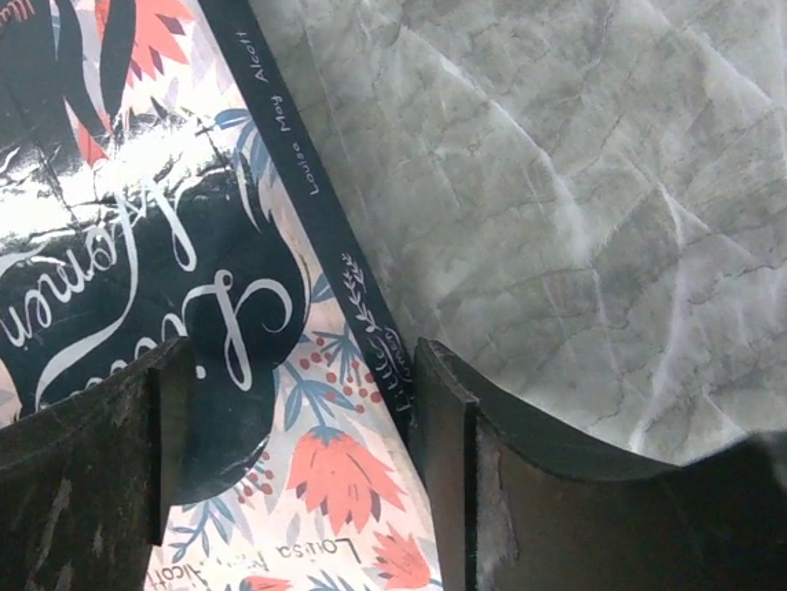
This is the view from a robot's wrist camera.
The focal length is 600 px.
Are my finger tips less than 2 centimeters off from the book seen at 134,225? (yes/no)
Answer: no
